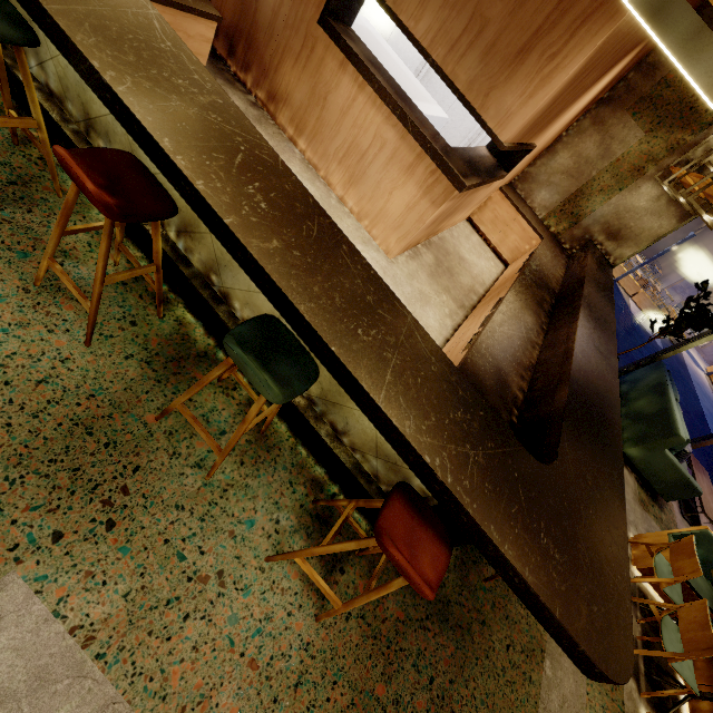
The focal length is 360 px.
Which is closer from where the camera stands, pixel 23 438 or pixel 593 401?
pixel 23 438

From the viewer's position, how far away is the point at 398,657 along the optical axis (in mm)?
2154

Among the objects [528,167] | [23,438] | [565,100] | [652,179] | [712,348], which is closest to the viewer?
[23,438]

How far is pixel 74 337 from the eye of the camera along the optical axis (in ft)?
6.49

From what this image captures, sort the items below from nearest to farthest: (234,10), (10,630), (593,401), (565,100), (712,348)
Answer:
(10,630)
(593,401)
(565,100)
(234,10)
(712,348)

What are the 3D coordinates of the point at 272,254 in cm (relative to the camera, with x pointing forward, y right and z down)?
(144, -34, -41)

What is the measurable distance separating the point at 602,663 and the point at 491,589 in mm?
1557

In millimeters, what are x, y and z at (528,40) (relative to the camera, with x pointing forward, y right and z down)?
(2896, 1398, -2566)

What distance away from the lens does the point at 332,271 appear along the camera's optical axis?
1.62 meters

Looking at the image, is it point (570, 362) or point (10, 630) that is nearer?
point (10, 630)

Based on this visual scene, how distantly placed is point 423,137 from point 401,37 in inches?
191

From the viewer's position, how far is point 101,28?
1.50 metres

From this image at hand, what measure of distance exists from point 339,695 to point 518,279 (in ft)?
13.8

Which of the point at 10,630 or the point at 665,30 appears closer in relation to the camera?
the point at 665,30

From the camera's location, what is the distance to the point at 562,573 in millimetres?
1528

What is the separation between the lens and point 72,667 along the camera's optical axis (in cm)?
141

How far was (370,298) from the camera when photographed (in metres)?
1.69

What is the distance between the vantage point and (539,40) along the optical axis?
286 centimetres

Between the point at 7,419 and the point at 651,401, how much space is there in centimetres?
781

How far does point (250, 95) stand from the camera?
4.35 metres

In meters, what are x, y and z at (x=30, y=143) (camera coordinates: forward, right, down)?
(2.38, -2.18, -1.43)

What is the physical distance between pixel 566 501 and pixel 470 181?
3.19m

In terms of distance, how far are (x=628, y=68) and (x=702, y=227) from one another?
26739mm
